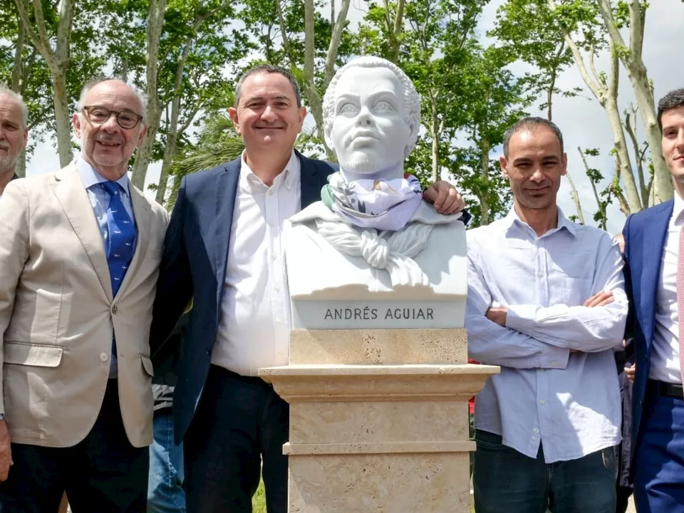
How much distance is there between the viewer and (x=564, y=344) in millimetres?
3294

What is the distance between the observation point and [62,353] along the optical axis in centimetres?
347

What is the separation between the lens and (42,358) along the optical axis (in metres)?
3.47

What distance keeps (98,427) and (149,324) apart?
475 millimetres

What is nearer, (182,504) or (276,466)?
(276,466)

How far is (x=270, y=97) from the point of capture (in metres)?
3.71

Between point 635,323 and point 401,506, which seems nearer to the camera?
point 401,506

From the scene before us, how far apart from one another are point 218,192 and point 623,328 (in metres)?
1.75

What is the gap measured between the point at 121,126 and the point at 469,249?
5.24 feet

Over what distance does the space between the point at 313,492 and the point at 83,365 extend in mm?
1146

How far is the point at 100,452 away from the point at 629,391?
2.28 m

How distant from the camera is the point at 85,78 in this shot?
22.2m

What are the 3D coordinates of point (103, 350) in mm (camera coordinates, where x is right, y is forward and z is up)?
(-958, 3533, -377)

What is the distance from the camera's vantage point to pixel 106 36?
889 inches

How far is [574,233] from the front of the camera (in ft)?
11.7

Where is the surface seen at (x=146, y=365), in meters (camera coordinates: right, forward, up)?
(-0.82, 3.66, -0.45)

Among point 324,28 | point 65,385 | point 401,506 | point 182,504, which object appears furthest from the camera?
point 324,28

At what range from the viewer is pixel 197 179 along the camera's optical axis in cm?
377

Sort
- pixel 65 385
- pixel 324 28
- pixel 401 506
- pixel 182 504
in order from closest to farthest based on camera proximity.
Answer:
1. pixel 401 506
2. pixel 65 385
3. pixel 182 504
4. pixel 324 28

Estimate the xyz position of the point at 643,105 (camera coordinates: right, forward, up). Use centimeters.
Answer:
(419, 1185, 210)

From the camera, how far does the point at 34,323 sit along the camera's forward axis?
3.50m

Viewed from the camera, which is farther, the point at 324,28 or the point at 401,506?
the point at 324,28

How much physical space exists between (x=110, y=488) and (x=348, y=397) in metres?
1.22
